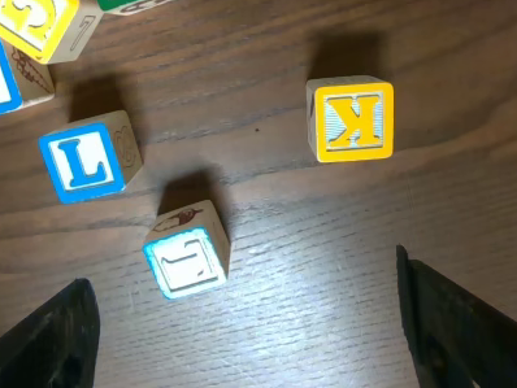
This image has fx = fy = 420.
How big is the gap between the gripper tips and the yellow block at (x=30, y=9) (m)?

0.134m

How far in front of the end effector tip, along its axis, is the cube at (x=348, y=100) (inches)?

3.3in

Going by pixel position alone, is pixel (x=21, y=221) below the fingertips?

no

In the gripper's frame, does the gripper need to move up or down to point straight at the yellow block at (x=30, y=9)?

up

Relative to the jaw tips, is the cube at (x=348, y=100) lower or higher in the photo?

higher

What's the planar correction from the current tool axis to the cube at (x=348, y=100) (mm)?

43mm right, then 22mm up

